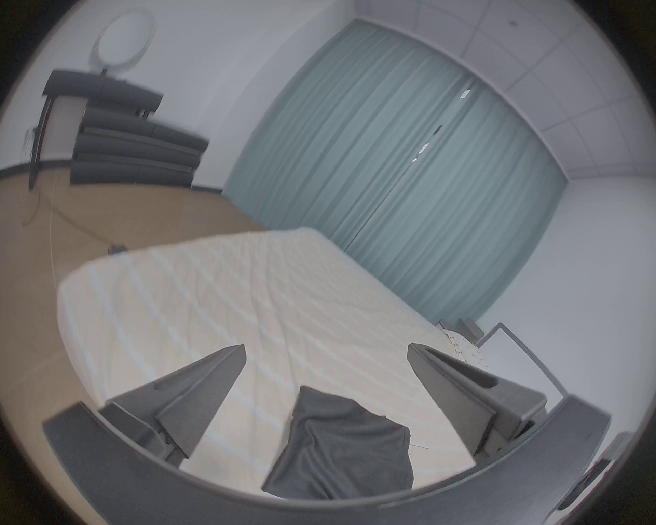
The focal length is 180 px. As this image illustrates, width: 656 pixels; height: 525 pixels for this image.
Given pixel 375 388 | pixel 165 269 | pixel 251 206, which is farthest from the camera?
pixel 251 206

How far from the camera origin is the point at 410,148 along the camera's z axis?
1.36m

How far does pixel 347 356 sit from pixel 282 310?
0.744 ft

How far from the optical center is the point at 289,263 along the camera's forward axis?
2.322 feet

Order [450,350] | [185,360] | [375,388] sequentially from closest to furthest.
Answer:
[185,360] → [375,388] → [450,350]

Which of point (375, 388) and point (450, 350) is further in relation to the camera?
point (450, 350)

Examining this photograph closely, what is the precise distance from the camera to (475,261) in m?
1.45

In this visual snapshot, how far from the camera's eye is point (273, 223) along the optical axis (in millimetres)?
1840

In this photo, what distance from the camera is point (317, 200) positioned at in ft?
5.52

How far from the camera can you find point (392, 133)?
136.9 centimetres

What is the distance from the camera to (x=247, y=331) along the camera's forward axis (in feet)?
1.11

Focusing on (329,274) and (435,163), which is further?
(435,163)

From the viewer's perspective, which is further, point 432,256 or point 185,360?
point 432,256

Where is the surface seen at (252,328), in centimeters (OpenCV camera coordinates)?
(-16.3, 14.3, 35.3)

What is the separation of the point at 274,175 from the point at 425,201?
1.54 metres

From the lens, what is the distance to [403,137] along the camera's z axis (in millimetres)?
1357

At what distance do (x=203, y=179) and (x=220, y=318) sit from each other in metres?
1.95

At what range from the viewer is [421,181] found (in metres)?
1.42

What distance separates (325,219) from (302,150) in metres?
0.75

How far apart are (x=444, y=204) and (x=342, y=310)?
1.46m

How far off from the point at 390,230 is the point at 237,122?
1.90m

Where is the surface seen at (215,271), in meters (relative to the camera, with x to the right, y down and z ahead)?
(-0.285, 0.023, 0.403)

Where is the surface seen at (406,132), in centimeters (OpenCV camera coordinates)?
(73.5, -121.5, 133.6)
